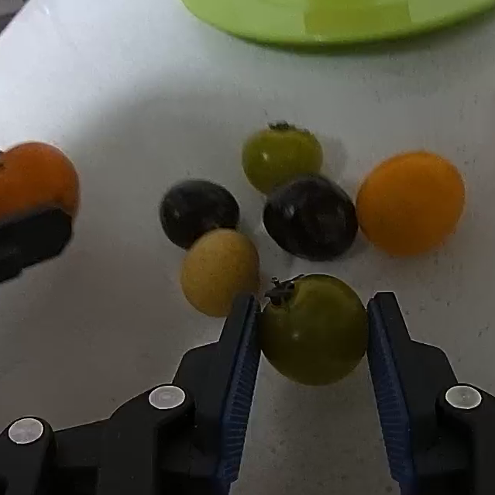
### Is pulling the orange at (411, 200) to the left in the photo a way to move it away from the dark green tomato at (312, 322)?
no

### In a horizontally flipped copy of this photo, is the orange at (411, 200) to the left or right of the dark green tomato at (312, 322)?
left

